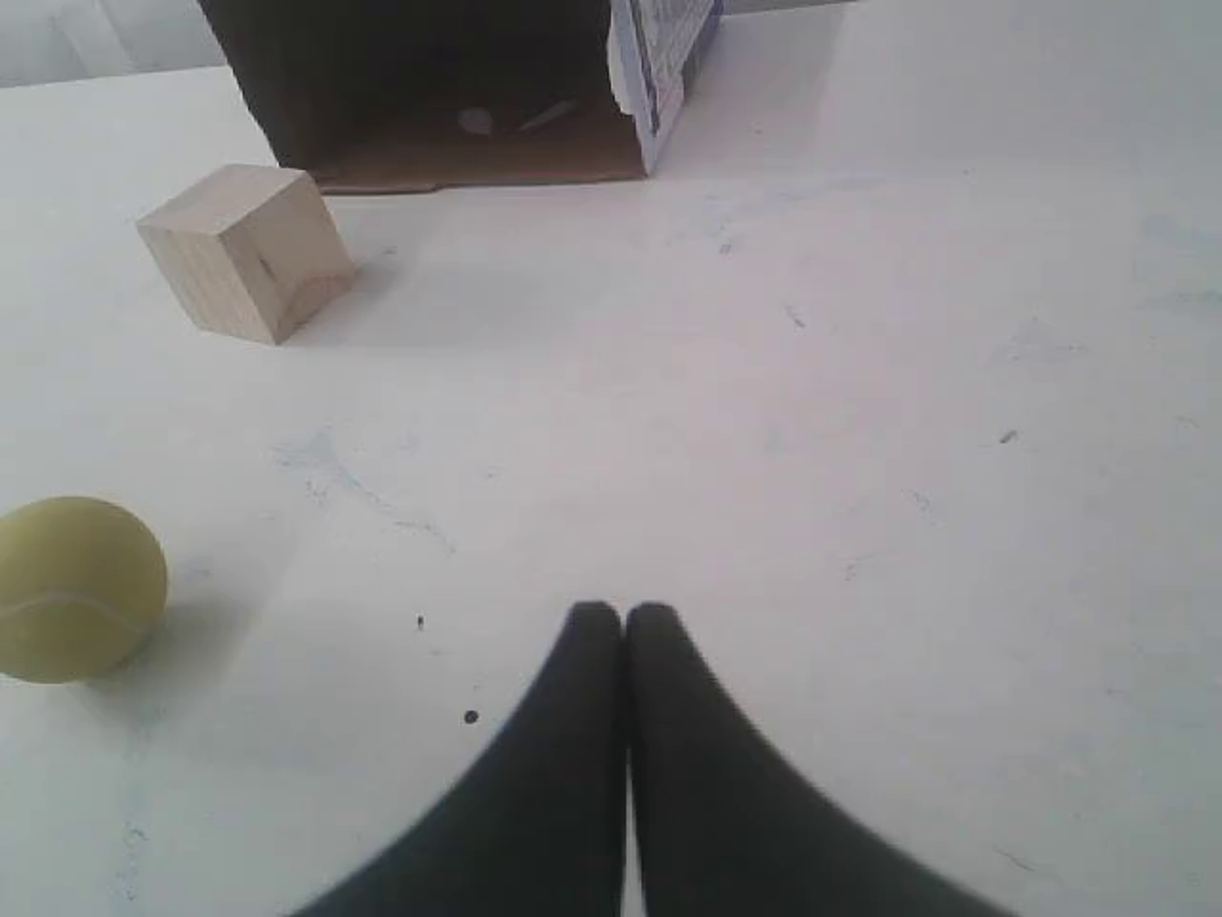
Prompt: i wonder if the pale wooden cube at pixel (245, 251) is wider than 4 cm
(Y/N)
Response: Y

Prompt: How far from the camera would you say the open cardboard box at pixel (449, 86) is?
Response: Depth: 67.2 cm.

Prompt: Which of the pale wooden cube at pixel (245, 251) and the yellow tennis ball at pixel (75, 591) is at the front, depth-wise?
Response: The yellow tennis ball.

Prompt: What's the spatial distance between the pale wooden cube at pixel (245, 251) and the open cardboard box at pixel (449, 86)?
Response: I get 29.0 cm.

